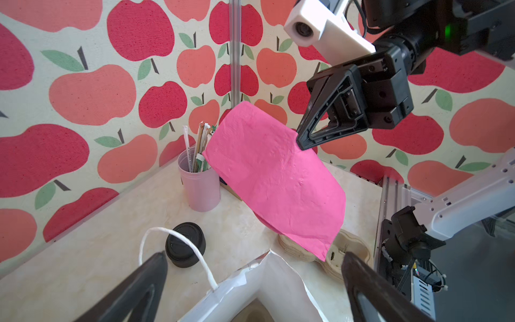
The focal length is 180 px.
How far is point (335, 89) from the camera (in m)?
0.183
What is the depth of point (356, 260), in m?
0.084
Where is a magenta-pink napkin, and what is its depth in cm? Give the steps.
Location: (279, 177)
Endpoints: (223, 119), (335, 236)
Span in pixels = √((335 − 223)² + (236 − 119)²) = 162 px
True span ≈ 18.0 cm
Depth = focal length × true span / span in pixels = 180 × 18.0 / 162 = 20.0 cm
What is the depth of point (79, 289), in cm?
39.2
